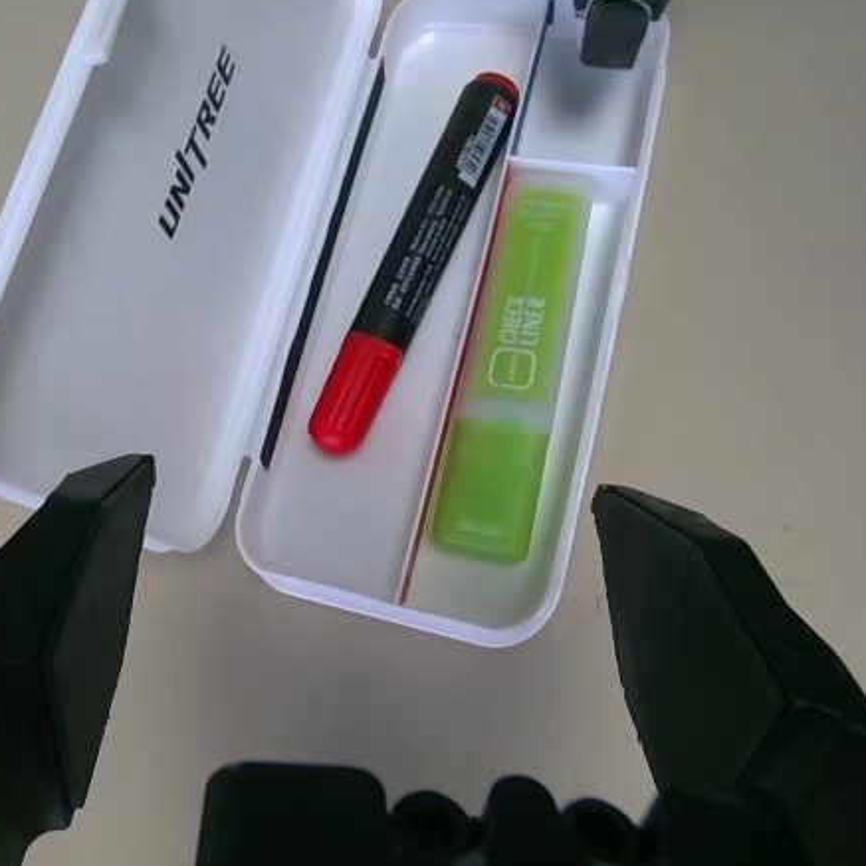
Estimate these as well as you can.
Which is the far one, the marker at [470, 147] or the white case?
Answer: The marker.
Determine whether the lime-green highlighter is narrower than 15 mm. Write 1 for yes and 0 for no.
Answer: 0
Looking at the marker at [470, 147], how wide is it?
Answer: 17 mm.
